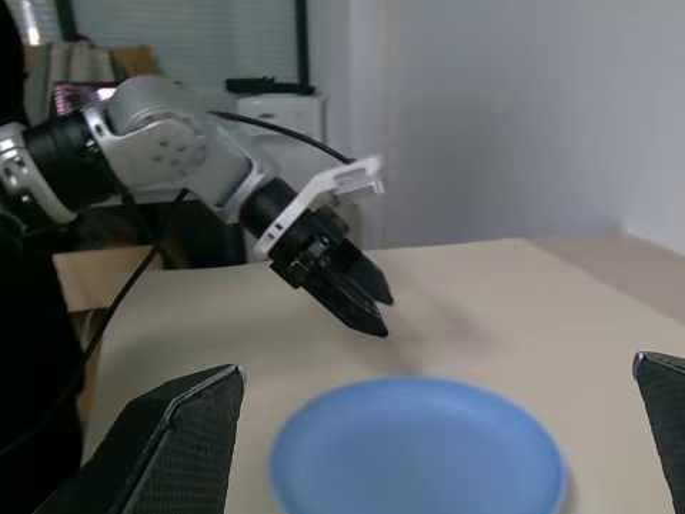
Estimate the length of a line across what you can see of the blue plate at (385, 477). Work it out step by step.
Real size ~ 18.1 cm
Endpoints: (269, 477), (567, 477)
Apparent size = 567 - 269 = 298 px
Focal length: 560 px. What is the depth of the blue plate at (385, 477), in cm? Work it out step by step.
Distance = focal length * real size / apparent size = 560 * 18.1 / 298 = 34.0 cm
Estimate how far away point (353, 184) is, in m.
0.393
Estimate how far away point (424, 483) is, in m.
0.356
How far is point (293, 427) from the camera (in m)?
0.381
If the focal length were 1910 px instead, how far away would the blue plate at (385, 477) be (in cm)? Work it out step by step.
Distance = focal length * real size / apparent size = 1910 * 18.1 / 298 = 116.0 cm
